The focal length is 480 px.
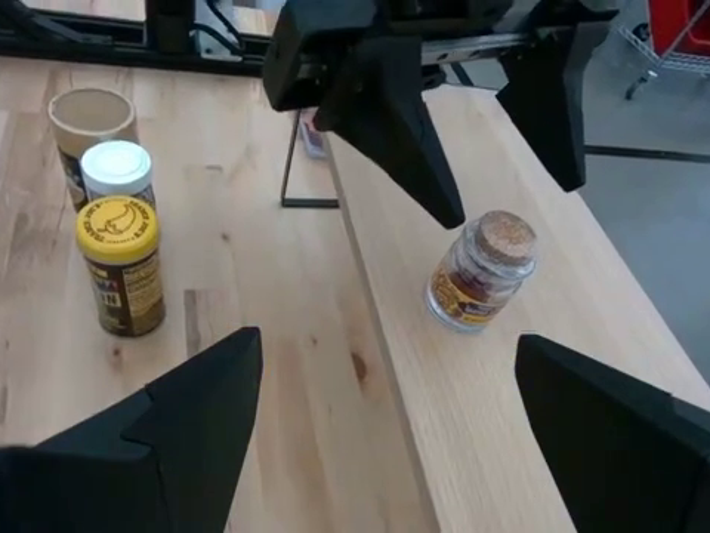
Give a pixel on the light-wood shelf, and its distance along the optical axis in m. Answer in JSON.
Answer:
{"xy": [463, 400], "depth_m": 0.237}

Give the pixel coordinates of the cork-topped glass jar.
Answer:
(478, 270)

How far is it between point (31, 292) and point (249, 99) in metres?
0.338

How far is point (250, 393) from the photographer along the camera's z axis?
0.095 metres

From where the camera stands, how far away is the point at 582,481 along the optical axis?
3.25 inches

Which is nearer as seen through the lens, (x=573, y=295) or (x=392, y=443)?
(x=573, y=295)

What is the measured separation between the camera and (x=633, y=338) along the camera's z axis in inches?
11.59

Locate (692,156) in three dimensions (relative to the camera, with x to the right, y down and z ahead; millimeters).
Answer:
(1716, -560, 2453)

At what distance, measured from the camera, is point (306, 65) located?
18.9cm

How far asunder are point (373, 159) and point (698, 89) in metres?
3.653

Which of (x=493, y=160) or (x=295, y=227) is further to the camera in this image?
(x=295, y=227)

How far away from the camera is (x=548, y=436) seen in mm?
93

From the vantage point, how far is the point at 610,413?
0.075 meters

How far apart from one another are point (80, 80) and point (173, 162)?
16.4cm

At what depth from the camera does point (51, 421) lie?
316mm

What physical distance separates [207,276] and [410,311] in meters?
0.222

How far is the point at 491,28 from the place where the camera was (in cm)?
22.8

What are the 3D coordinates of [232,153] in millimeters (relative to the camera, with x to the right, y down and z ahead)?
(-133, -123, 522)

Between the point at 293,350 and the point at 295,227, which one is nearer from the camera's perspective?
the point at 293,350
